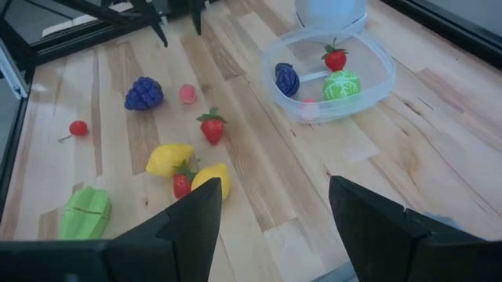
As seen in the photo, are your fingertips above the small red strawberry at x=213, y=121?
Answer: No.
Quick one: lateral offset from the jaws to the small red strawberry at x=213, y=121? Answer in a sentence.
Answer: The side offset from the fingertips to the small red strawberry at x=213, y=121 works out to 64 millimetres left.
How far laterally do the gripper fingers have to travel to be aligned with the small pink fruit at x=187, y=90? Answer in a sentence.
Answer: The horizontal offset in the image from the tool tip to the small pink fruit at x=187, y=90 is 116 millimetres left.
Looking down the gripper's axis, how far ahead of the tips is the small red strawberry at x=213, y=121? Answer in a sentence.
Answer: The small red strawberry at x=213, y=121 lies ahead of the gripper tips, along the gripper axis, by 245 millimetres.
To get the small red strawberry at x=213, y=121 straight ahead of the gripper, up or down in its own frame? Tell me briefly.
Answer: You'd move down.
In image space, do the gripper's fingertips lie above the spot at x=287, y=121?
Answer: No.
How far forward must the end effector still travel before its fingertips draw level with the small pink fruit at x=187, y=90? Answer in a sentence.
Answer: For the fingertips to be even with the small pink fruit at x=187, y=90, the arm must advance 320 millimetres.
